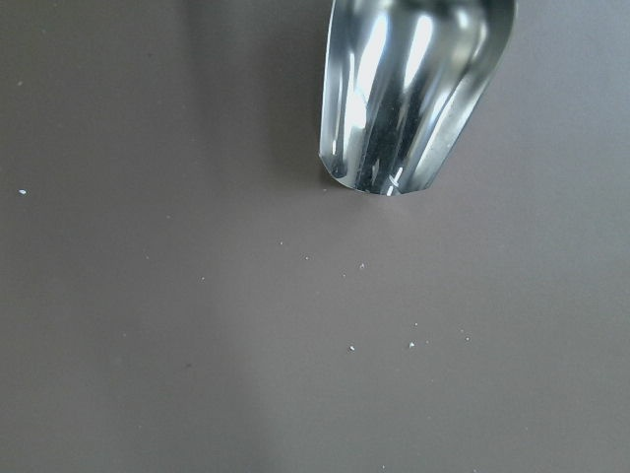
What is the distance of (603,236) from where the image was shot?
303 mm

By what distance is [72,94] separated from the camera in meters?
0.27

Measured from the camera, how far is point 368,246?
293 mm

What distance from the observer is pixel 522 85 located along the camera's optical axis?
288mm

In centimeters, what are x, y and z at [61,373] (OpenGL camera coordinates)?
(-16.3, -8.9, -29.0)

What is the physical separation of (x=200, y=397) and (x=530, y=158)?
0.26 m

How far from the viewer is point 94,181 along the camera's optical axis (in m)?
0.28

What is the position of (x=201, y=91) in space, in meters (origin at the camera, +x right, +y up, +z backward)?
(-0.070, 0.087, -0.276)

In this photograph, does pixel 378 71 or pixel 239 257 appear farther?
pixel 239 257

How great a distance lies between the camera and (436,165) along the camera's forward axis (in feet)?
0.88

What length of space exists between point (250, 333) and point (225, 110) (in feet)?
0.46

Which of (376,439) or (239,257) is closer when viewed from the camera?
(239,257)

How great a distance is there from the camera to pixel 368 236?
293 mm

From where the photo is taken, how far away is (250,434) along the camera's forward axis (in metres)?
0.30

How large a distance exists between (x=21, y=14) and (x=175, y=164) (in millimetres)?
122

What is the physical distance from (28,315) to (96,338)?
4.4 centimetres

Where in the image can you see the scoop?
(413, 89)
